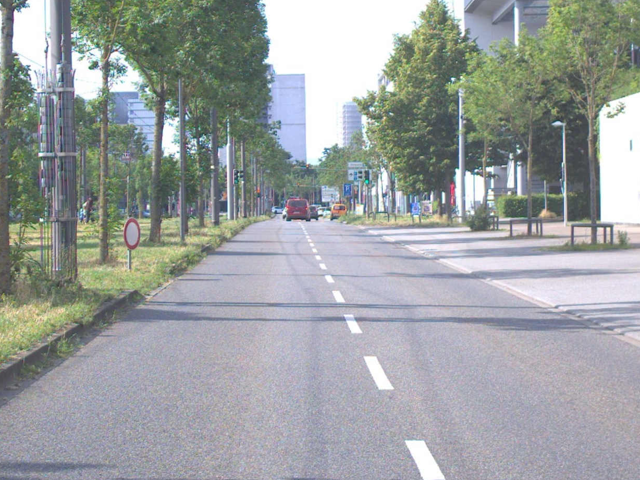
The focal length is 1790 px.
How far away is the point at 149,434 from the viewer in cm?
1117

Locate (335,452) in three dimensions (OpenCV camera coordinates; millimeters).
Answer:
(92, 1255, 10656)

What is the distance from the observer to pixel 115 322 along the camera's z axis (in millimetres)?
20020

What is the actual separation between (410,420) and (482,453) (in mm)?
1562

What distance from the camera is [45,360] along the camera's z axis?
15.2 metres

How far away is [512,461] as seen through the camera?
34.3 ft

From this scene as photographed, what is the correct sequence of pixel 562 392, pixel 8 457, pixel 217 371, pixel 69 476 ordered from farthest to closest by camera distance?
pixel 217 371 → pixel 562 392 → pixel 8 457 → pixel 69 476

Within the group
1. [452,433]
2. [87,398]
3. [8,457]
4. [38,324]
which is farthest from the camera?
[38,324]

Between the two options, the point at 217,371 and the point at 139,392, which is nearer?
the point at 139,392

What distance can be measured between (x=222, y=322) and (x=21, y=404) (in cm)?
790

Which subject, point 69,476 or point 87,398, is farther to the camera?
point 87,398

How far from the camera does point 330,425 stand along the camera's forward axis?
11772mm

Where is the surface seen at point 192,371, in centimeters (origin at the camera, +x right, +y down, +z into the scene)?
(-108, 111, 1511)

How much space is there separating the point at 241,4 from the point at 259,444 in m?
35.4

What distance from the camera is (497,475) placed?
974cm

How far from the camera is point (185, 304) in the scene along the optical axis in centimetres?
2394

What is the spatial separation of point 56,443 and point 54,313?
846cm

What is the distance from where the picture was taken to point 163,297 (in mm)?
25030

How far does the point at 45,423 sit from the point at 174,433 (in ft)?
3.42

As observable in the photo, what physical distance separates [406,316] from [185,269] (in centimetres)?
1127

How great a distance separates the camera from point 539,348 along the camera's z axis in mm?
17839

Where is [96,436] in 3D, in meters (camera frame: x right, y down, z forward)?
(-1.40, 1.22, 11.12)

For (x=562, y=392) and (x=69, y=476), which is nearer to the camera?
(x=69, y=476)
